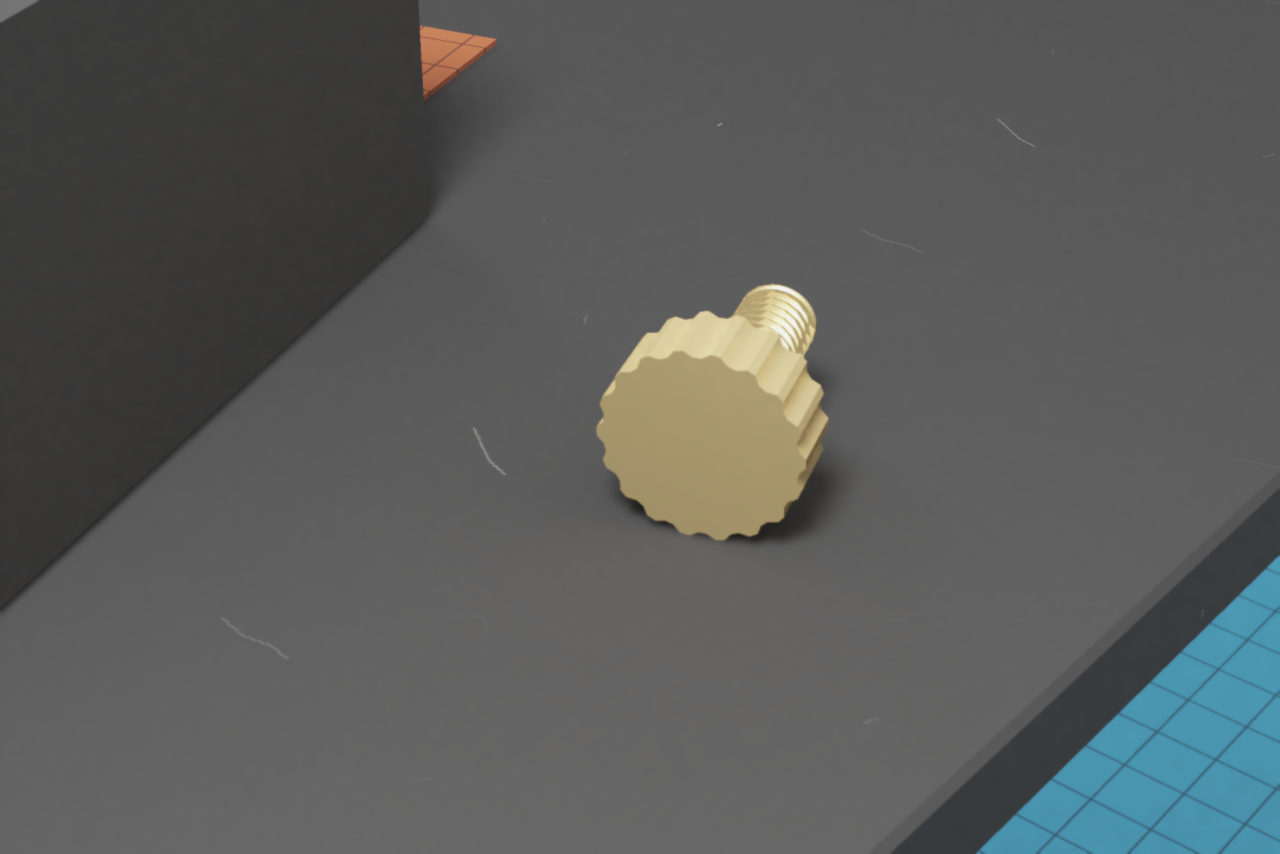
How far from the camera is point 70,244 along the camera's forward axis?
455 millimetres

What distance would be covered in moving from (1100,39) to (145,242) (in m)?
0.371

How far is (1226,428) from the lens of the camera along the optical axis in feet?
1.716

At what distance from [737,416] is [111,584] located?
14.0 cm

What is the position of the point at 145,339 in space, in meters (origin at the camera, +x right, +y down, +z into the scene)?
(-0.112, -0.020, 0.490)

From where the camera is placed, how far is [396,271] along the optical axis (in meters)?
0.589

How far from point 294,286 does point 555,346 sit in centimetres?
6.8

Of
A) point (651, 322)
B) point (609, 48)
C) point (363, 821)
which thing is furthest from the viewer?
point (609, 48)

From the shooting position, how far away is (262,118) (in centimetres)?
51.7

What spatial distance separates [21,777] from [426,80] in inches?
13.05

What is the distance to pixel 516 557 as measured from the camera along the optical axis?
1.569ft

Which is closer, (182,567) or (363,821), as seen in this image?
(363,821)

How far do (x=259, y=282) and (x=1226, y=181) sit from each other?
28.7 cm

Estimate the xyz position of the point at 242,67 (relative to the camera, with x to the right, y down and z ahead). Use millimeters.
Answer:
(-92, -84, 504)

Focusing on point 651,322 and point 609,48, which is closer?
point 651,322

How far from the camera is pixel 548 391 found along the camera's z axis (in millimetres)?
537

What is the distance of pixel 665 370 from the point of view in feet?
1.524

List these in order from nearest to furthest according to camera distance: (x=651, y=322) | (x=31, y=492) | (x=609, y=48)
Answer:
(x=31, y=492), (x=651, y=322), (x=609, y=48)

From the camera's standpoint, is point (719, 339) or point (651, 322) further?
point (651, 322)

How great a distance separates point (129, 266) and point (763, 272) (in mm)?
184

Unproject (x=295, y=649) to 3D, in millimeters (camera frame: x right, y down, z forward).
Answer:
(-72, 46, 451)

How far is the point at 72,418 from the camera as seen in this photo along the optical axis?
1.541 feet

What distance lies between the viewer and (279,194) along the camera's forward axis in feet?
1.747
